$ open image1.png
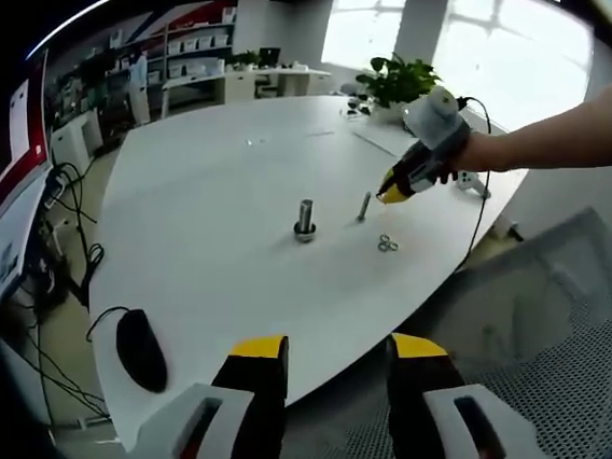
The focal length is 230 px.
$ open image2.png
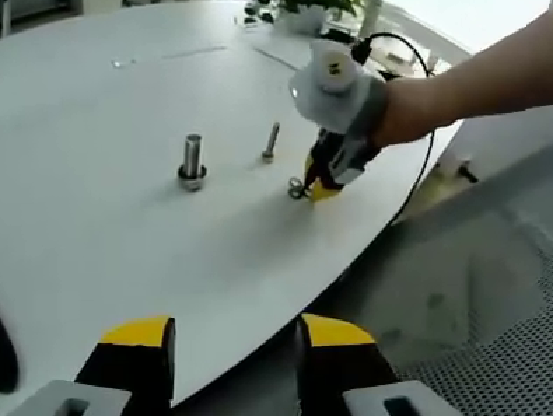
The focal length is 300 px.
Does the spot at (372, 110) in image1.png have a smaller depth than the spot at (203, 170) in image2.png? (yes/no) No.
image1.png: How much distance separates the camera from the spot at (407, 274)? 0.326 metres.
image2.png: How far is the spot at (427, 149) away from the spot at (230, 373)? 0.572 metres.
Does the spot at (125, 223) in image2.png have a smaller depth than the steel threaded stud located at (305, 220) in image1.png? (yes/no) Yes.
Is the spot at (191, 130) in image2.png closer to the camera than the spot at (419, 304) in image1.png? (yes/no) No.
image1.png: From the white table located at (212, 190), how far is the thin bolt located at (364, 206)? 0.306 metres.
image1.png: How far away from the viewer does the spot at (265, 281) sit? 0.303 metres.
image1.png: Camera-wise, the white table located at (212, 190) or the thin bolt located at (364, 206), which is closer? The thin bolt.
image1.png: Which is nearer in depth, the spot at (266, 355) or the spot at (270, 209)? The spot at (266, 355).
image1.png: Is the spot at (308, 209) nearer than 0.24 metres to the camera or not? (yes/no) No.
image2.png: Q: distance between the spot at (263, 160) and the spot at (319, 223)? 0.122 metres.
